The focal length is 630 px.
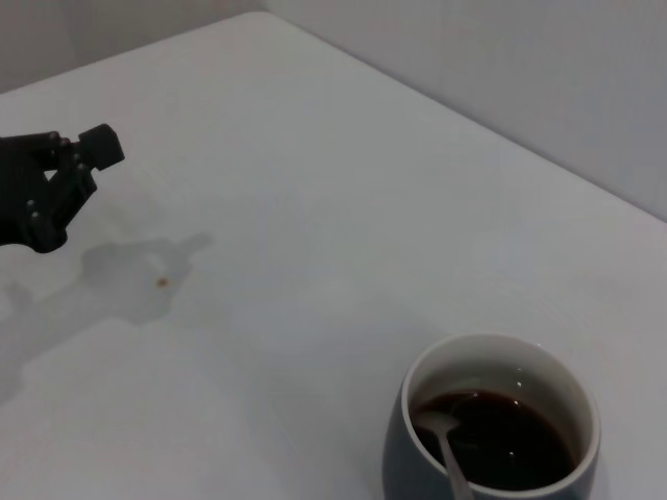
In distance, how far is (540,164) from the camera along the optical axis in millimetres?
518

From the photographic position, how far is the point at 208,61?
2.150 ft

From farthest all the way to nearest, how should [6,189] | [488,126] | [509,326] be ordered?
[488,126] > [509,326] > [6,189]

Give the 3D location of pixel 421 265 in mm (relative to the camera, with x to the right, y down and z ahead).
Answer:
(56, 10, 439)

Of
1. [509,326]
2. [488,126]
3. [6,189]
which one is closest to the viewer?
[6,189]

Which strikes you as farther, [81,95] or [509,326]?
[81,95]

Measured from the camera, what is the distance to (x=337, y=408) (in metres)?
0.359

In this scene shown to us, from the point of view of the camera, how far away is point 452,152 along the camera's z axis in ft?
1.751

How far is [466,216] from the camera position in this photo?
475 mm

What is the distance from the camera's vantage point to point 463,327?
0.399m

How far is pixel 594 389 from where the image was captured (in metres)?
0.366

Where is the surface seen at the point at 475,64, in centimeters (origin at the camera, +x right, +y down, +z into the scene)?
(11.2, -15.6, 52.8)

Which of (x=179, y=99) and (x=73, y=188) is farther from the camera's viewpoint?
(x=179, y=99)

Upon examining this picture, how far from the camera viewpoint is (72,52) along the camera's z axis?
1.217 metres

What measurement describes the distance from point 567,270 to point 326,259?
0.165 meters

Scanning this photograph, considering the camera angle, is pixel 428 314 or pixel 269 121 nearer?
pixel 428 314

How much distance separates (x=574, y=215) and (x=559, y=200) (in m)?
0.019

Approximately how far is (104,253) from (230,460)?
0.195m

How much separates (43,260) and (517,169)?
1.205 ft

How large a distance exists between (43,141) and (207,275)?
0.160 metres

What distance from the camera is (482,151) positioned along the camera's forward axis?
53.4 cm

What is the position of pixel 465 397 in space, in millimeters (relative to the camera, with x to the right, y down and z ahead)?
(63, 74, 322)

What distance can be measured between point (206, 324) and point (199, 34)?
41.8 cm
